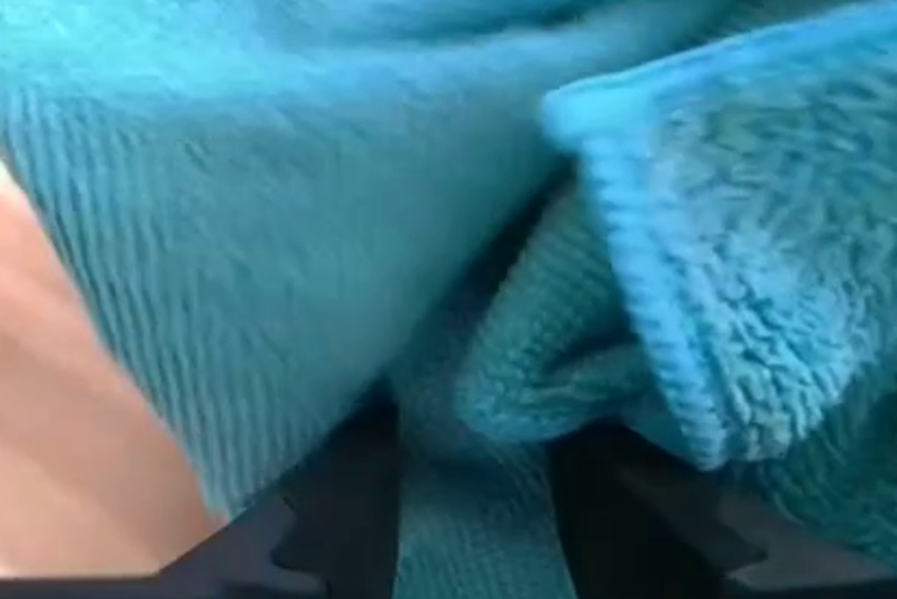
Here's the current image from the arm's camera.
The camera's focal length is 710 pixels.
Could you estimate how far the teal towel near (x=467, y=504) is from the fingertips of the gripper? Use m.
0.014m
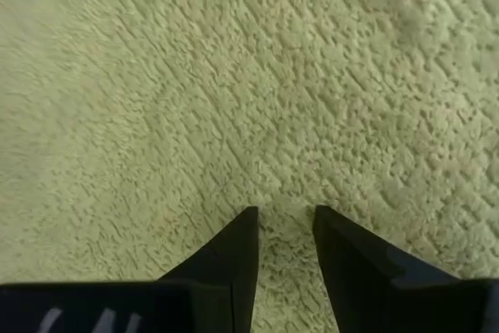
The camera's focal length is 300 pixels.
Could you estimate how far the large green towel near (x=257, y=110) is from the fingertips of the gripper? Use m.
0.040m
